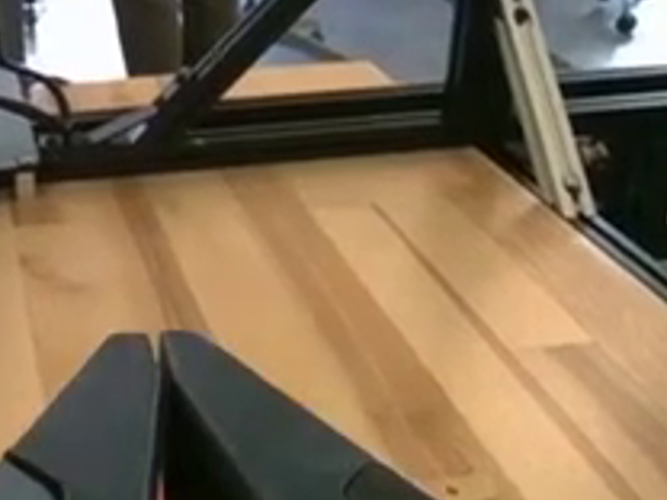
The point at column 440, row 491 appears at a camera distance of 43.4 centimeters.
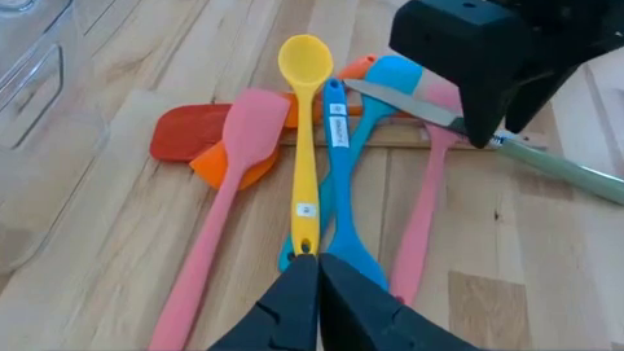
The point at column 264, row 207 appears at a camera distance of 28.5 centimeters.
